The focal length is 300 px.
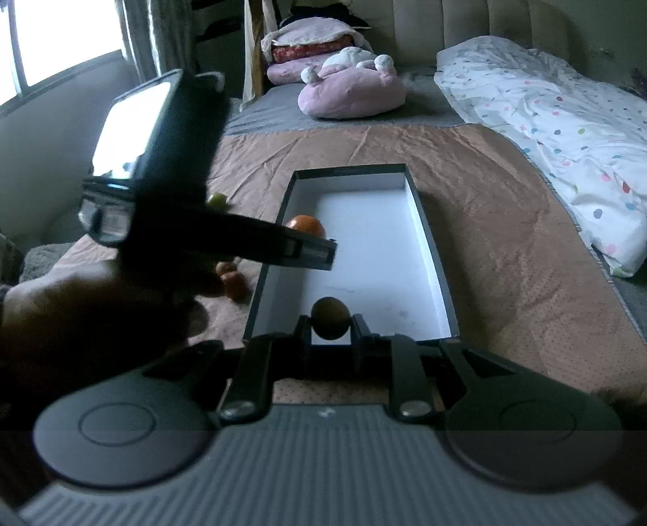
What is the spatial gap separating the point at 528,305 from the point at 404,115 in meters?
0.65

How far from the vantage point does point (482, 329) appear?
0.26 metres

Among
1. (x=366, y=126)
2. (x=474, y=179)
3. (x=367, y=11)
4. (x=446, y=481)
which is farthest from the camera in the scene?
(x=367, y=11)

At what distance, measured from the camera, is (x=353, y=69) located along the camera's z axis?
2.390 feet

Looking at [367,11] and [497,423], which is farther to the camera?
[367,11]

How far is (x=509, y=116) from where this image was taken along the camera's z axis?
638 mm

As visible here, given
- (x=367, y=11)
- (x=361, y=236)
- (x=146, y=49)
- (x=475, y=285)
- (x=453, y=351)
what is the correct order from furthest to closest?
(x=367, y=11) > (x=146, y=49) > (x=361, y=236) > (x=475, y=285) > (x=453, y=351)

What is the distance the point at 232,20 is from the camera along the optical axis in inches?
56.50

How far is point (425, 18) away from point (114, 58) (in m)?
1.89

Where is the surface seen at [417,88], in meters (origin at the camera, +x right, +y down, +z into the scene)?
(0.353, -0.627, 1.023)

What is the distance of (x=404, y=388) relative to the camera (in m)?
0.06

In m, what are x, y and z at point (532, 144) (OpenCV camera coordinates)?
(0.459, -0.233, 0.529)

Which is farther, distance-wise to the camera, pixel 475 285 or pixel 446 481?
pixel 475 285

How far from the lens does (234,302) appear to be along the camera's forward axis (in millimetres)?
322

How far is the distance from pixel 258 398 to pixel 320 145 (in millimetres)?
614

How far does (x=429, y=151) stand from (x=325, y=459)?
0.59 m

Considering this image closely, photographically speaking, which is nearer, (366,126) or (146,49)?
(366,126)

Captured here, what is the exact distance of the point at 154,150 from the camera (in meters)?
0.10

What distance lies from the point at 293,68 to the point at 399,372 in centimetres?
148.0

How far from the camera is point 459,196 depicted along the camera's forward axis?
43.6cm

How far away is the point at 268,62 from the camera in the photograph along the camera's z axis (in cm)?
129.3

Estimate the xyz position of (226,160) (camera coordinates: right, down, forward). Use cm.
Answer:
(-23.1, -20.1, 63.6)

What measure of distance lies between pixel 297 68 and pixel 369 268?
1265mm
